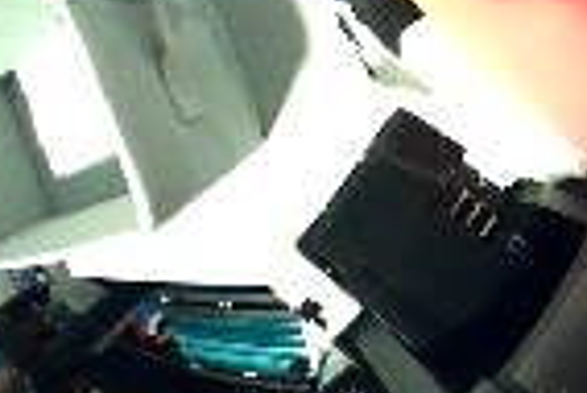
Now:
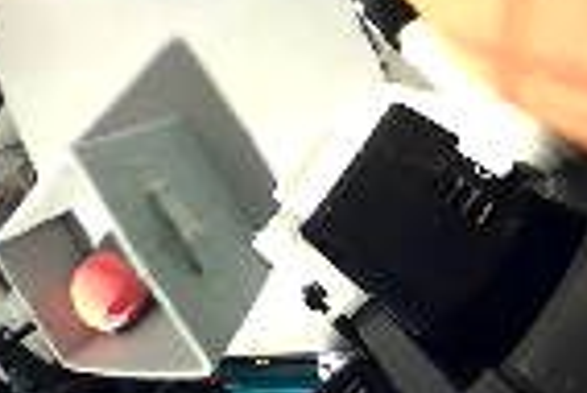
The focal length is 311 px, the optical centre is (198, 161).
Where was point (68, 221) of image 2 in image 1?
[10, 92]
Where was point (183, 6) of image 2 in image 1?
out of view
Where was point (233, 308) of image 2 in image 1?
[205, 147]
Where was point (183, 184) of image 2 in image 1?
out of view
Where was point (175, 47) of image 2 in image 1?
out of view
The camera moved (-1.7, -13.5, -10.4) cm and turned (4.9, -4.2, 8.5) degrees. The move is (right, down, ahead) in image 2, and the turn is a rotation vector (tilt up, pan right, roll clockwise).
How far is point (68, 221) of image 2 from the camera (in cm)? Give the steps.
In image 1: (10, 92)
Lens distortion: too large to triangulate
Estimated depth ≈ 53.4 cm
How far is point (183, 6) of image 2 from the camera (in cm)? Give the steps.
In image 1: out of view, so can't triangulate
Estimated depth ≈ 31.8 cm
